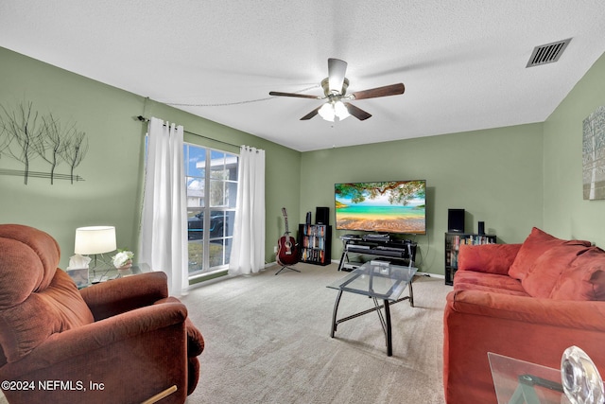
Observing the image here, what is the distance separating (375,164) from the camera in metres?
4.82

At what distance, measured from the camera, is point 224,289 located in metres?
3.48

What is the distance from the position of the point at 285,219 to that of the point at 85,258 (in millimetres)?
3208

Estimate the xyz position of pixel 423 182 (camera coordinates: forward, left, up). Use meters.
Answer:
(4.11, -1.96, 0.32)

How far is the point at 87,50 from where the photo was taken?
2.05 metres

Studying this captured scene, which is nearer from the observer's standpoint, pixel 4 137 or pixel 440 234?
pixel 4 137

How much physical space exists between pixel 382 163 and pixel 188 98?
3385mm

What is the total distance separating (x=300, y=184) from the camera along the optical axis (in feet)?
18.7

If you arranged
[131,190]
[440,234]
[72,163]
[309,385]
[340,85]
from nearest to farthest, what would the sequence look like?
1. [309,385]
2. [340,85]
3. [72,163]
4. [131,190]
5. [440,234]

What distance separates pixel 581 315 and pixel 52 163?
12.7ft

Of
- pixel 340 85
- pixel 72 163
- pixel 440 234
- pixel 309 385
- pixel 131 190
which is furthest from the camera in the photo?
pixel 440 234

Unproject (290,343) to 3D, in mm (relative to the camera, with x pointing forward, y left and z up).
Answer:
(2131, 99, -1190)

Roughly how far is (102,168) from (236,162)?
1.95 meters

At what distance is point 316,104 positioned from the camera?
3.07 metres

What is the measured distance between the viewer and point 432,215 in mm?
4320

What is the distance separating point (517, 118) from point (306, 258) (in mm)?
4047

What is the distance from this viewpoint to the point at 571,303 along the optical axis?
1.24 m

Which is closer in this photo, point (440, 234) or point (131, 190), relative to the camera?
point (131, 190)

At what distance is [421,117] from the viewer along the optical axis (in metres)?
3.45

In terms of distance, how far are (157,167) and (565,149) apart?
4606 mm

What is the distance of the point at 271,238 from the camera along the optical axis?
193 inches

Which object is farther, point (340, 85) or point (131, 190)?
point (131, 190)

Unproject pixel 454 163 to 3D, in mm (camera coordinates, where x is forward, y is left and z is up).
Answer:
(4164, -2489, 636)
